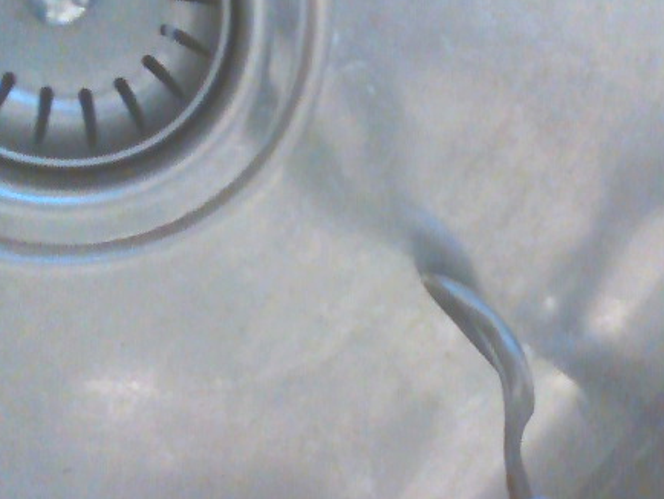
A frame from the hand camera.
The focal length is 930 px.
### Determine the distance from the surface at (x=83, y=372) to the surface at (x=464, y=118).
10 centimetres.

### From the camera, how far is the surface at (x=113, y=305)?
20 centimetres.

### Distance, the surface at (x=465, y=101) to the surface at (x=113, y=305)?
9 centimetres.

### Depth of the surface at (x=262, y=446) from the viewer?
22 centimetres.

